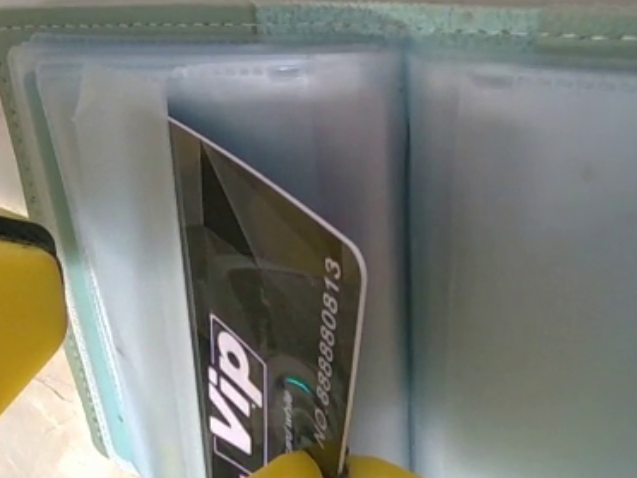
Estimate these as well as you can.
How far is the point at 180,444 away from the dark credit card at 266,293?
A: 33 millimetres
B: 104 millimetres
C: 48 millimetres
D: 71 millimetres
Answer: C
Next: the point at 65,31 or the dark credit card at 266,293, which is closer to the camera?
A: the dark credit card at 266,293
B: the point at 65,31
Answer: A
How far from the point at 516,396 is the point at 619,151?
A: 17 millimetres
B: 37 millimetres
C: 25 millimetres
D: 12 millimetres
Answer: B
Along the viewing direction, how far away is the point at 516,396?
A: 199 millimetres
B: 94 millimetres
Answer: B
What's the range from the camera to the point at 180,444?
A: 276 millimetres
B: 605 millimetres
C: 126 millimetres
D: 57 millimetres
Answer: C
